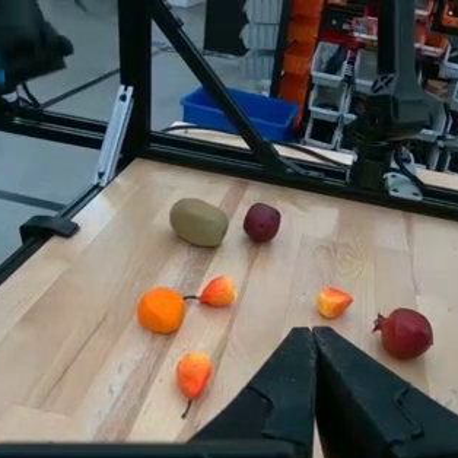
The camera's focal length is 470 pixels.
- How much is the width of the brown-green oval fruit near (197, 219)?
- about 0.069 m
- Does the red fruit near (404, 327) stretch wider than 0.03 m? (yes/no)
- yes
- What's the camera's distance to the brown-green oval fruit near (197, 219)?
- about 0.543 m
- Compute the depth of the red fruit near (404, 327) in camera coordinates.
- about 0.436 m
